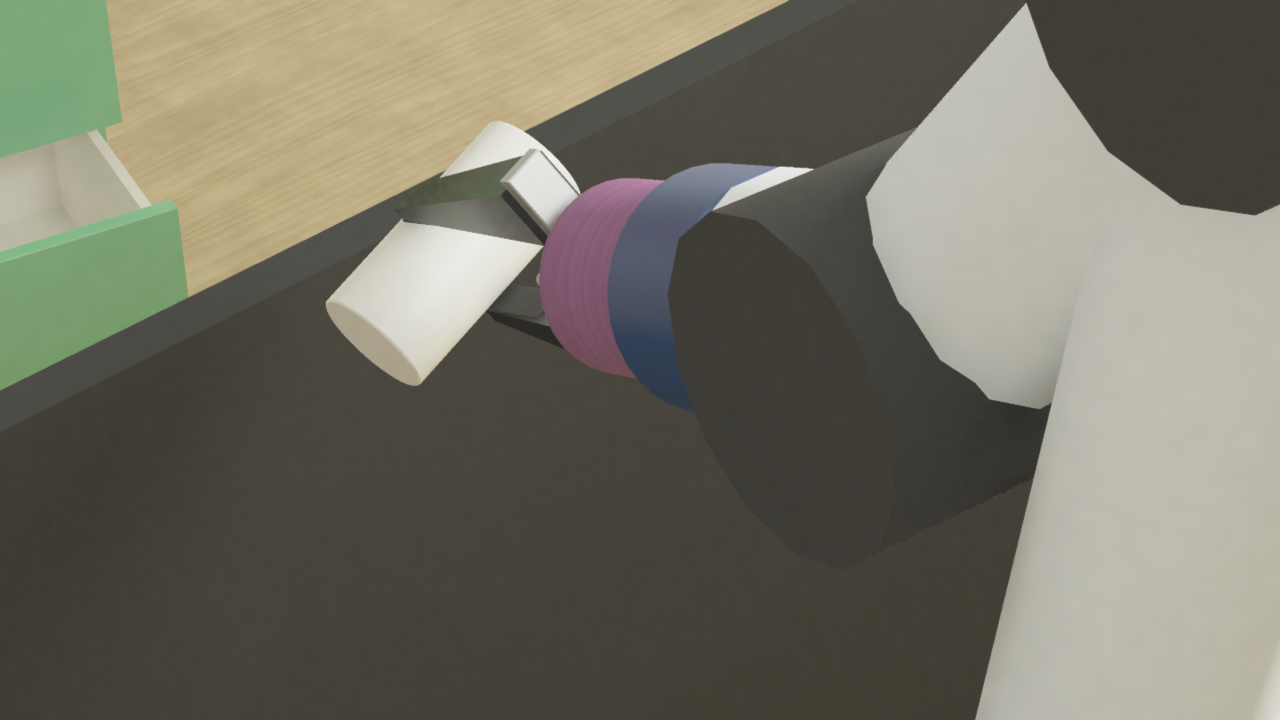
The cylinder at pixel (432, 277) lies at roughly 97.6cm from the camera.
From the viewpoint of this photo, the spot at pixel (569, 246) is 87.0cm away.
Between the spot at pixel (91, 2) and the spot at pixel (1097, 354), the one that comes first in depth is the spot at pixel (1097, 354).
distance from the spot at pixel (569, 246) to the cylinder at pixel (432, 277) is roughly 11.6cm
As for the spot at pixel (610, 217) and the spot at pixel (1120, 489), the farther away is the spot at pixel (610, 217).
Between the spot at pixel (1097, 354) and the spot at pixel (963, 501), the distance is 9.4cm.
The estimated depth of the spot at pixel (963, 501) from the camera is 72.8cm.
